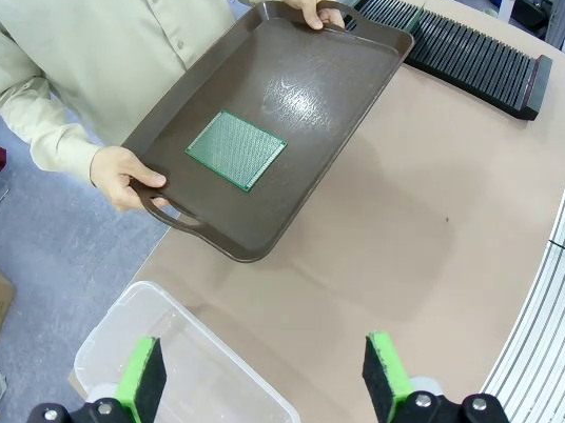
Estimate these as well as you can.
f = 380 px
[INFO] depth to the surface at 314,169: 469 millimetres
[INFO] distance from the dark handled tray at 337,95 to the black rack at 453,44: 408 millimetres
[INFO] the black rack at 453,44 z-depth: 708 millimetres
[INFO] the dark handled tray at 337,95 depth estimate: 504 millimetres
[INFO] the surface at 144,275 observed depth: 645 millimetres
